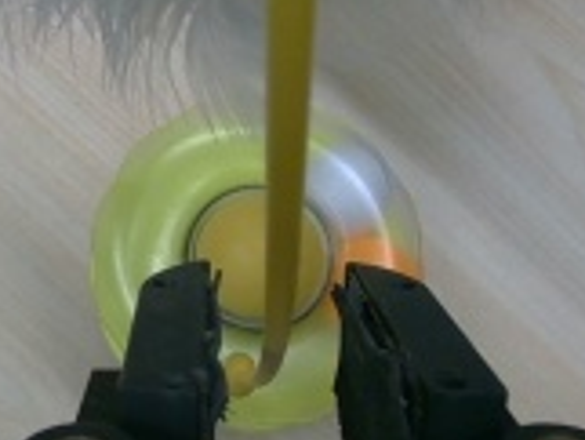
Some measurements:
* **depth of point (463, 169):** 10in
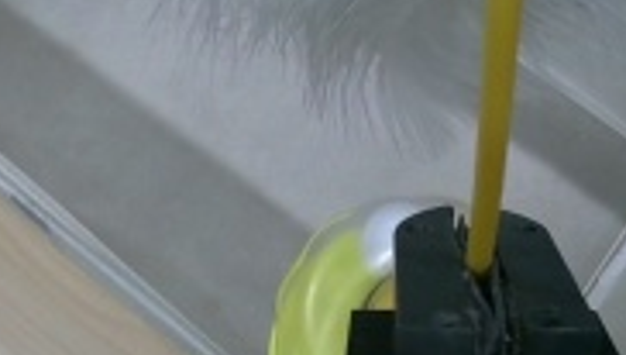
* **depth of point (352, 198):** 18in
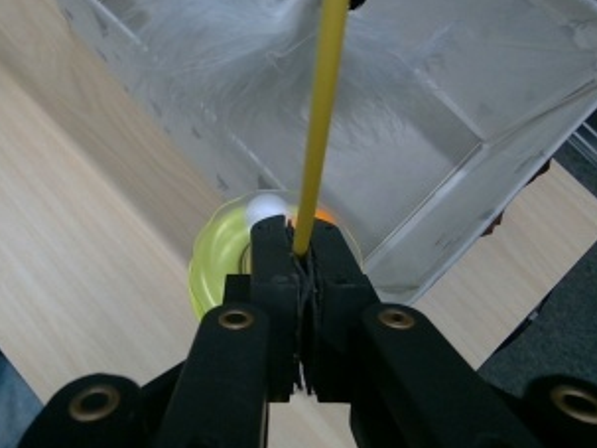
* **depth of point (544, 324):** 46in
